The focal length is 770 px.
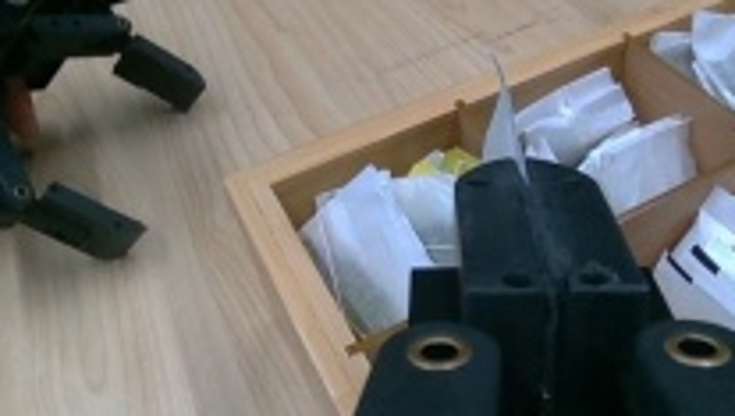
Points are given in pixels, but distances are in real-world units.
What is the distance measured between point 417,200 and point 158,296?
0.13 meters

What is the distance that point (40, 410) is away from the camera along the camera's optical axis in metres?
0.28

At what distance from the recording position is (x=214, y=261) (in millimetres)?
322

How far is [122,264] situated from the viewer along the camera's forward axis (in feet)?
1.08

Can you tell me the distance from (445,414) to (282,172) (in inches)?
7.21

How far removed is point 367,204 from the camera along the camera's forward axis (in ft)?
0.74

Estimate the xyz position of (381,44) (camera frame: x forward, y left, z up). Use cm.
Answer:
(41.3, -0.9, 8.8)

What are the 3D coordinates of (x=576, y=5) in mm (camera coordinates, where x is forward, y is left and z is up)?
(415, -117, 113)

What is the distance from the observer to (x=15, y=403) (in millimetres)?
288

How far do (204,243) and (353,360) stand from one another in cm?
15.4

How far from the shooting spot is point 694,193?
8.52 inches

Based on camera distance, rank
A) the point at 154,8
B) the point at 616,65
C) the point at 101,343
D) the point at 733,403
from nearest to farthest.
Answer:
the point at 733,403 < the point at 616,65 < the point at 101,343 < the point at 154,8

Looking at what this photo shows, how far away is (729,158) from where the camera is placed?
9.25 inches

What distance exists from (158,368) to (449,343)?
23.7 cm

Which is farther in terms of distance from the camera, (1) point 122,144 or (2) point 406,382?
(1) point 122,144

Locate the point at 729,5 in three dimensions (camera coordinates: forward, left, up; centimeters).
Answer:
(27.8, -13.9, 7.7)

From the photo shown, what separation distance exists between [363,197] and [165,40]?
0.26 metres

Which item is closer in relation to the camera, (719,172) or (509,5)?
(719,172)

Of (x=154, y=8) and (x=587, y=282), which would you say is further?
(x=154, y=8)

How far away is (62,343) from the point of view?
305mm

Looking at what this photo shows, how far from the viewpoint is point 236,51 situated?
1.398 feet

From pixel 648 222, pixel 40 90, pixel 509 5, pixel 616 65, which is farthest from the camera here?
pixel 509 5

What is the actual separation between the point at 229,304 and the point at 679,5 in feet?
0.68
